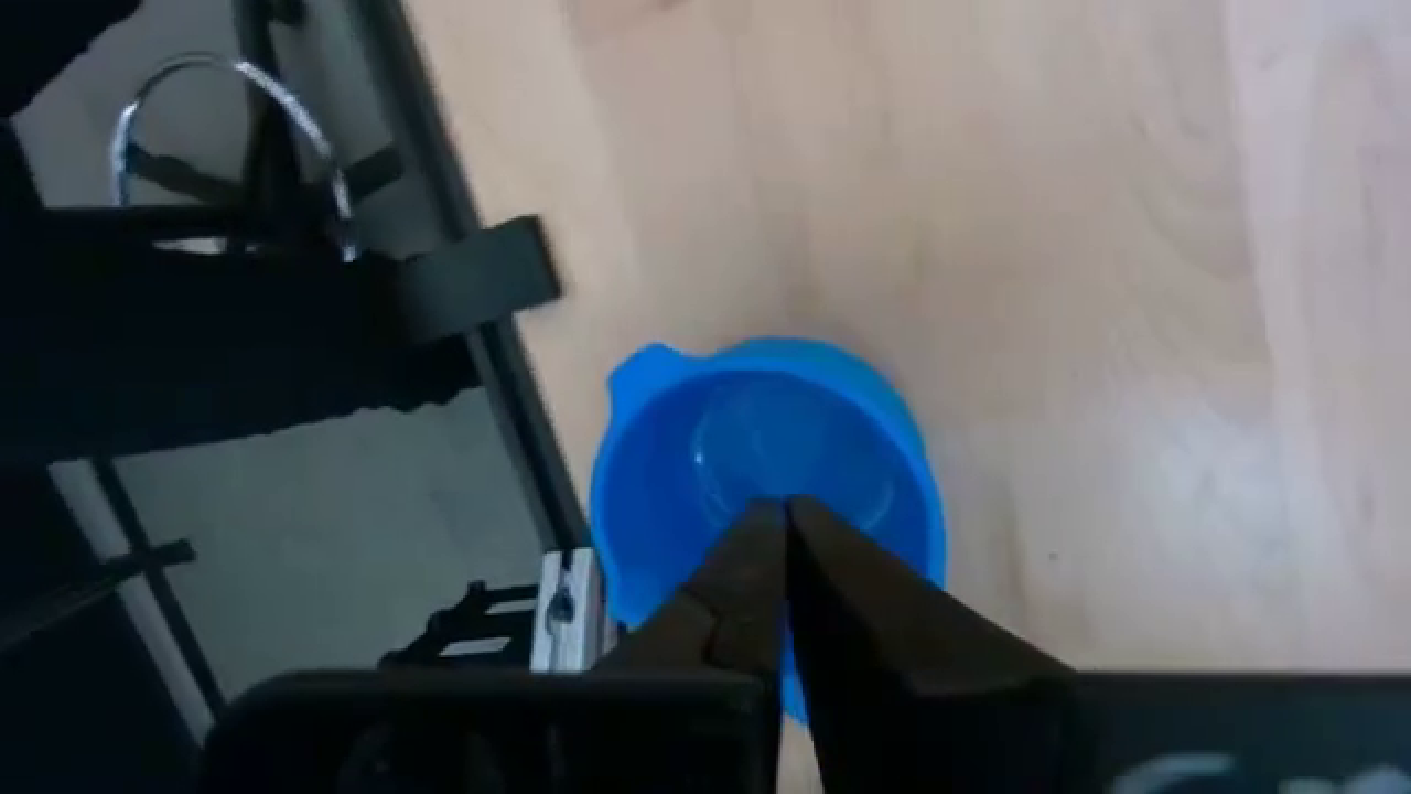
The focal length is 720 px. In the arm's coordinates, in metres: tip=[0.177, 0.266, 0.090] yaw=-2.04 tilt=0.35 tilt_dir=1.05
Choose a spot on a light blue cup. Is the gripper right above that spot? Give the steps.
Light blue cup: pixel (777, 420)
Spot straight below the gripper: (864, 364)
Gap right in the image ≈ -0.022 m
Gap up in the image ≈ -0.018 m
Image right, in the arm's axes = (cos(yaw), sin(yaw)) = (cos(-2.04), sin(-2.04)) = (-0.452, -0.892)
Image up, in the arm's axes = (-sin(yaw), cos(yaw)) = (0.892, -0.452)
Move = gap right × image right + gap up × image up = -0.022 × (-0.452, -0.892) + (-0.018) × (0.892, -0.452) = (-0.006, 0.028) m
Target = tip + move = (0.177, 0.266) + (-0.006, 0.028) = (0.171, 0.294) m
Length of the move = √((-0.006)² + 0.028²) = 0.029 m
Lined up (within 0.02 m)? 0.029 ≥ 0.02, so no
